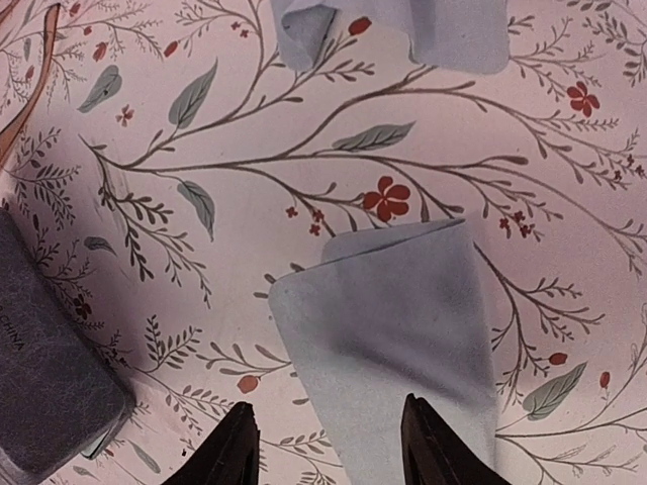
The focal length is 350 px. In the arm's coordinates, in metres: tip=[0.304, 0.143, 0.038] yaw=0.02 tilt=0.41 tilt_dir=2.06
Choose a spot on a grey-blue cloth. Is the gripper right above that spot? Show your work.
Grey-blue cloth: pixel (380, 323)
Spot straight below the gripper: (346, 369)
Offset right in the picture ~ 0.013 m
Offset up in the picture ~ 0.019 m
Picture right, in the arm's axes = (cos(yaw), sin(yaw)) = (cos(0.02), sin(0.02)) = (1.000, 0.020)
Picture up, in the arm's axes = (-sin(yaw), cos(yaw)) = (-0.020, 1.000)
Move = offset right * picture right + offset up * picture up = 0.013 * (1.000, 0.020) + 0.019 * (-0.020, 1.000) = (0.013, 0.019) m
New position = tip + move = (0.304, 0.143) + (0.013, 0.019) = (0.317, 0.162) m
Length of the move = sqrt(0.013**2 + 0.019**2) = 0.023 m
Lined up (within 0.02 m)? 0.023 >= 0.02, so no
